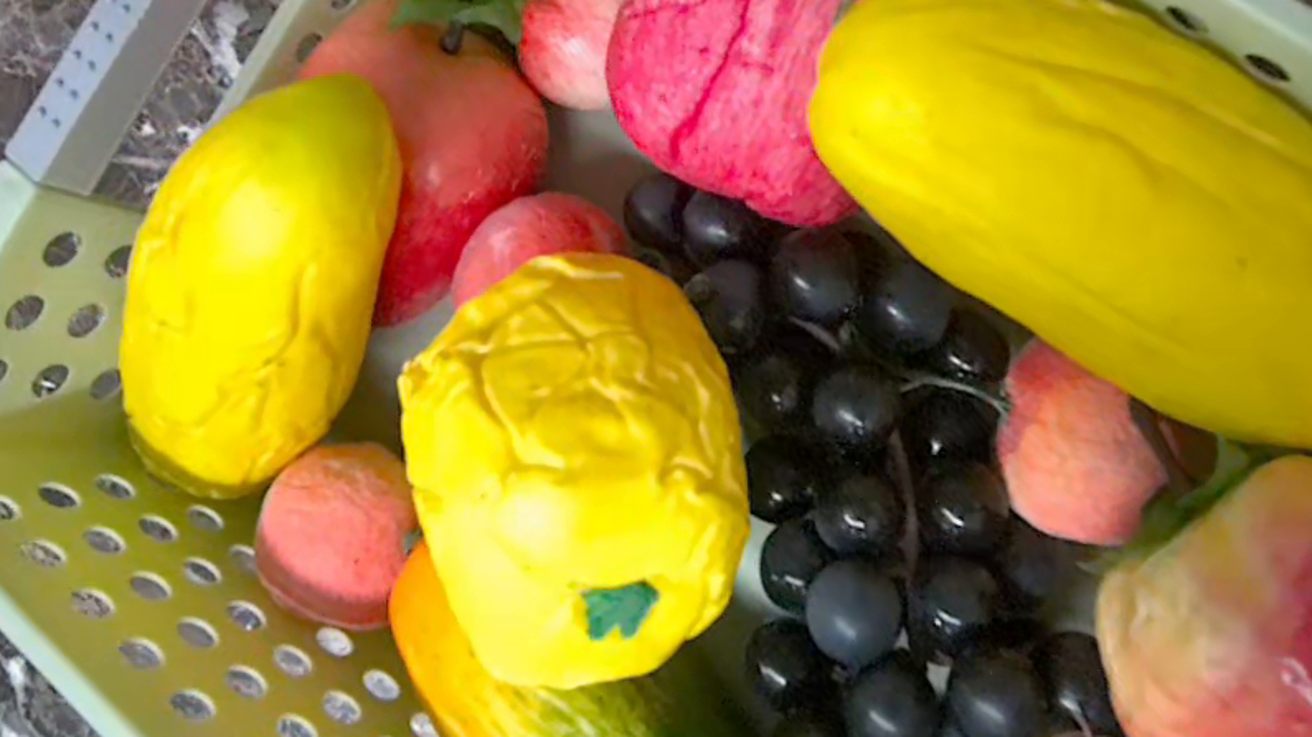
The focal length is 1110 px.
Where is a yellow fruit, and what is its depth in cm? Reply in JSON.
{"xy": [1108, 185], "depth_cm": 16.8}
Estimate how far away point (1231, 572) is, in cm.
17.4
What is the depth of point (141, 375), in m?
0.23
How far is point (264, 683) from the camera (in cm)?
23.0
